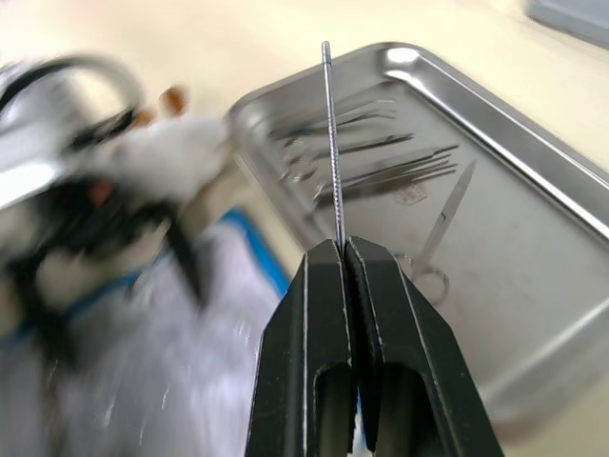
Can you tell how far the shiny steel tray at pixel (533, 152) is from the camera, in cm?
28.5

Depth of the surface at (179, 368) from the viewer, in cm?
21.6

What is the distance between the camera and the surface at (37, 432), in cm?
19.8

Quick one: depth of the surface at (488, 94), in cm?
31.2

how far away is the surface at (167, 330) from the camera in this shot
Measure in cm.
22.9

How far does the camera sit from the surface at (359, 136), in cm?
32.0

